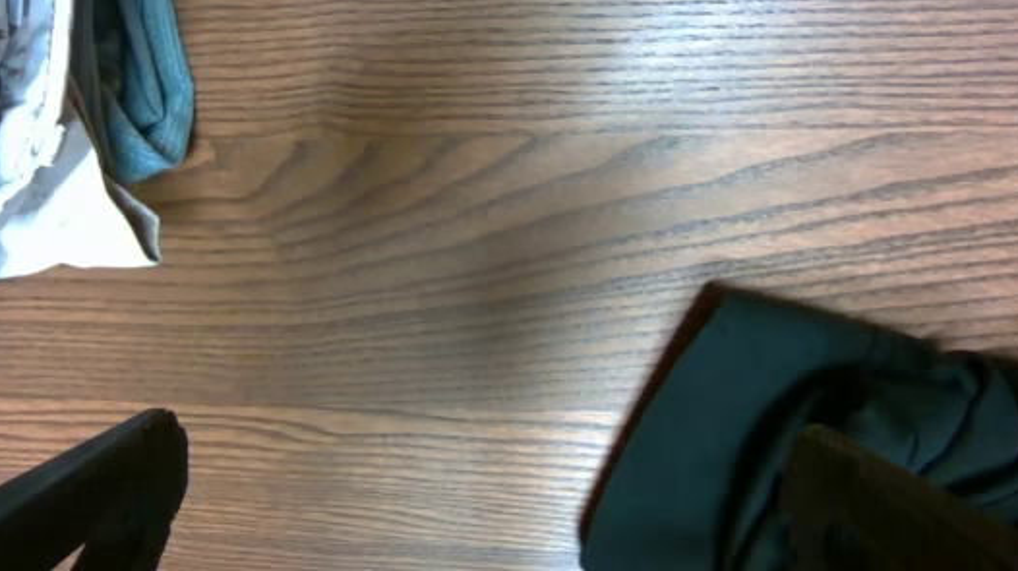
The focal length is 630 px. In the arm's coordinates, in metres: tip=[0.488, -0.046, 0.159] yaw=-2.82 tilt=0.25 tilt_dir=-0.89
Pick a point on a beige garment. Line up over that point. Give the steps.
Beige garment: pixel (47, 221)
Where the gripper would land: (522, 218)
Offset right in the image ~ -0.156 m
Offset up in the image ~ 0.007 m
Image right, in the arm's axes = (cos(yaw), sin(yaw)) = (cos(-2.82), sin(-2.82)) = (-0.949, -0.316)
Image up, in the arm's axes = (-sin(yaw), cos(yaw)) = (0.316, -0.949)
Move = offset right * image right + offset up * image up = -0.156 * (-0.949, -0.316) + 0.007 * (0.316, -0.949) = (0.150, 0.043) m
Goal = tip + move = (0.488, -0.046) + (0.150, 0.043) = (0.638, -0.003) m
Distance to move = sqrt(0.150**2 + 0.043**2) = 0.156 m
Lined up to begin with (within 0.02 m)? 0.156 >= 0.02, so no
